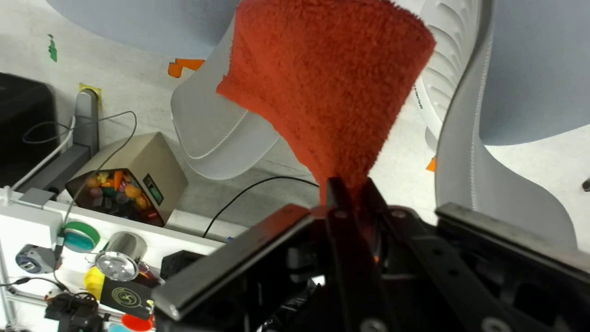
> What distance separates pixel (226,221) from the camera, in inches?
It's roughly 65.5 in from the lens.
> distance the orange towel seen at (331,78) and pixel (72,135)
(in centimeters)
That's roughly 150.7 cm.
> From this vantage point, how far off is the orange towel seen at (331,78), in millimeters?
175 mm, roughly.
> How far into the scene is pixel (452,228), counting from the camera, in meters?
Depth: 0.118 m.
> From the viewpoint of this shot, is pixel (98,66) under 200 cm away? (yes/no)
yes
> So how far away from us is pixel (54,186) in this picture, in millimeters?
Around 1168 mm.
